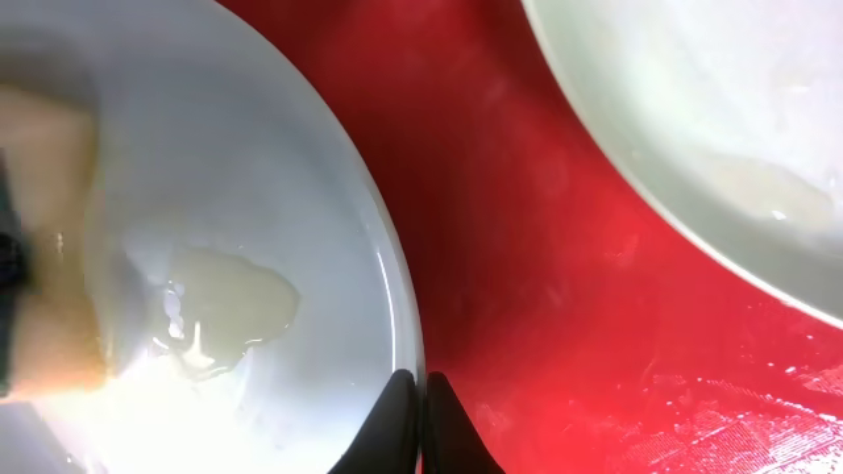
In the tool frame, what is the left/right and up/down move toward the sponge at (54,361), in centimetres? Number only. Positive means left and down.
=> (11.6, 2.2)
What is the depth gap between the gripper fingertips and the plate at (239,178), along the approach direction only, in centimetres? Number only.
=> 3.7
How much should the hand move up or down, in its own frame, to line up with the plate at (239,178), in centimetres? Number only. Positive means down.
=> -3.8
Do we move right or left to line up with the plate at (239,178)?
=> left
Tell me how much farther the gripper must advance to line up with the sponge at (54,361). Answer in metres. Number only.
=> 0.033
